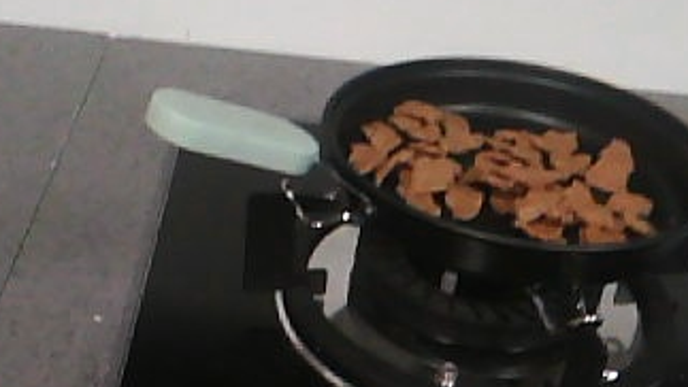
Question: Which should a helper touch first if told to work through the objects from left to right in this photo, the burner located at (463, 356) or the pale green handle?
Answer: The pale green handle

Question: Seen from the camera, does reaching the pale green handle from its right put the hand between the burner and the pale green handle?
Answer: Yes

Question: Cutting away the image from the top down, is the burner gone before the pale green handle?
Answer: No

Question: Pulling the black frying pan located at (501, 94) to centre it in the picture: is the leading edge its right or left side?
Answer: Left

